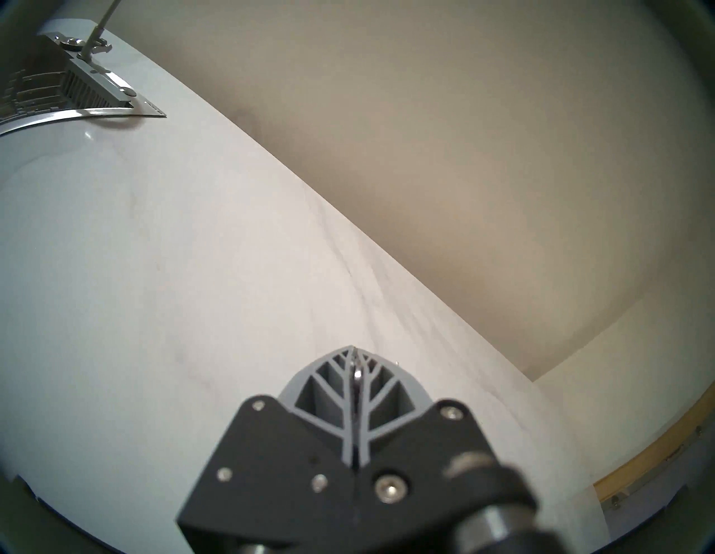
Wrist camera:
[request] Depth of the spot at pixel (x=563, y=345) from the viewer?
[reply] Roughly 1162 mm.
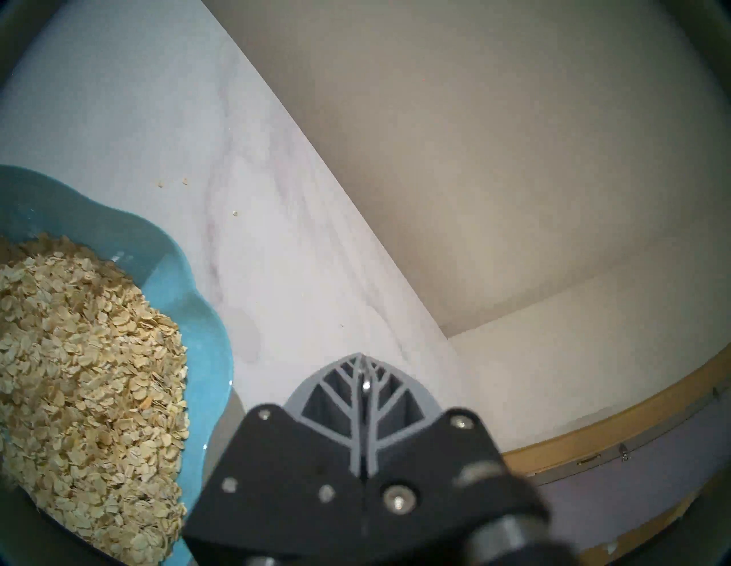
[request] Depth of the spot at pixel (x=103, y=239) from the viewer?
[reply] Roughly 156 mm.
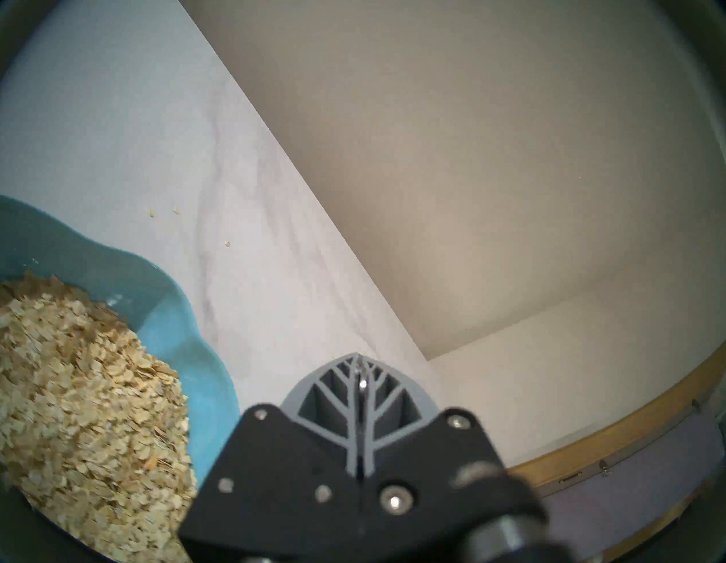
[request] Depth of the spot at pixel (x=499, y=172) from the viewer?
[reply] Roughly 871 mm.
